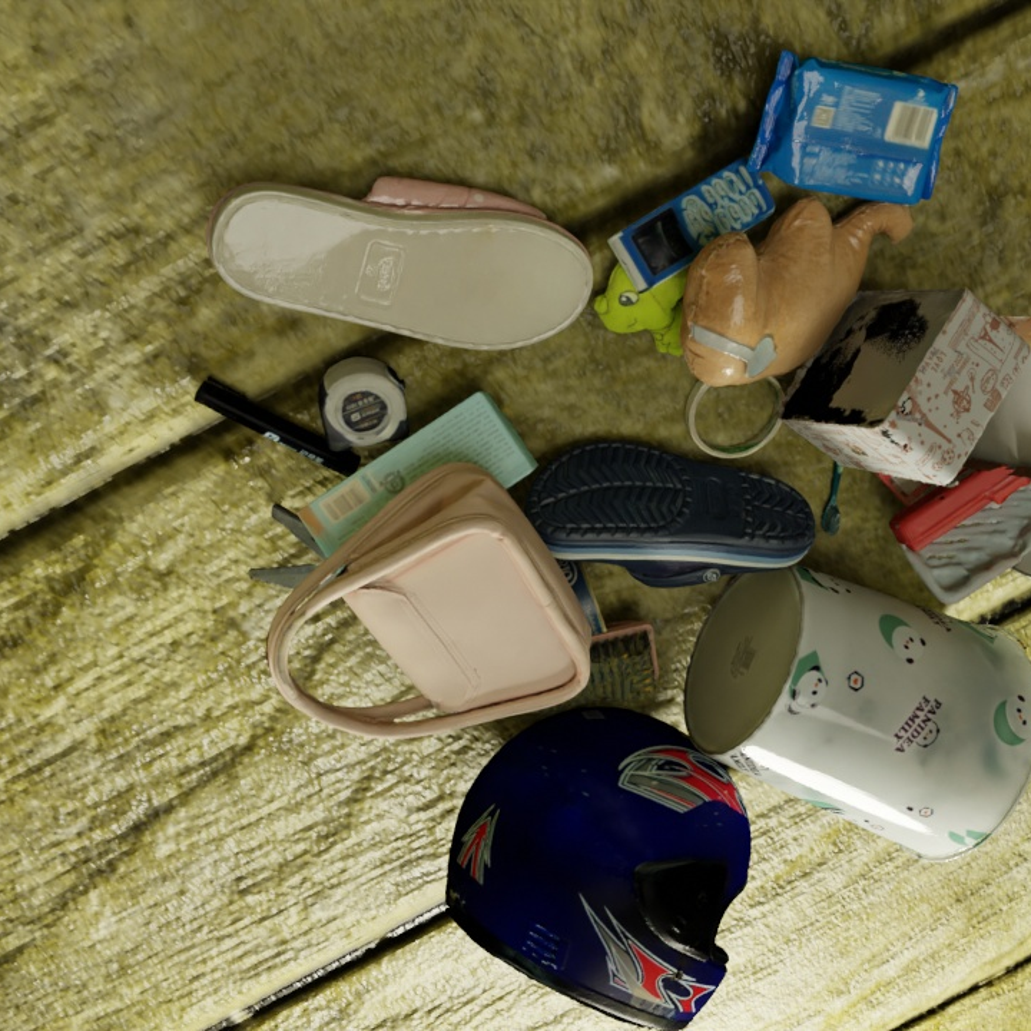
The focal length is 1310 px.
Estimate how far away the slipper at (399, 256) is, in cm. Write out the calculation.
Edge pixels: (209, 247), (592, 293)
True span parallel to the image plane ≈ 27.6 cm
Span in pixels = √((592 - 209)² + (293 - 247)²) = 386 px
Depth = focal length × true span / span in pixels = 1310 × 27.6 / 386 = 93.7 cm
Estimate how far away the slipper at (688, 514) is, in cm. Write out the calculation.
Edge pixels: (530, 481), (807, 554)
True span parallel to the image plane ≈ 24.0 cm
Span in pixels = √((807 - 530)² + (554 - 481)²) = 286 px
Depth = focal length × true span / span in pixels = 1310 × 24.0 / 286 = 109.9 cm
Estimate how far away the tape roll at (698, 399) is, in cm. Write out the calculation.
Edge pixels: (684, 419), (782, 419)
True span parallel to the image plane ≈ 8.2 cm
Span in pixels = 782 - 684 = 98 px
Depth = focal length × true span / span in pixels = 1310 × 8.2 / 98 = 109.6 cm
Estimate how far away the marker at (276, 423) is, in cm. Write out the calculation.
Edge pixels: (199, 386), (355, 470)
True span parallel to the image plane ≈ 13.5 cm
Span in pixels = √((355 - 199)² + (470 - 386)²) = 177 px
Depth = focal length × true span / span in pixels = 1310 × 13.5 / 177 = 99.9 cm
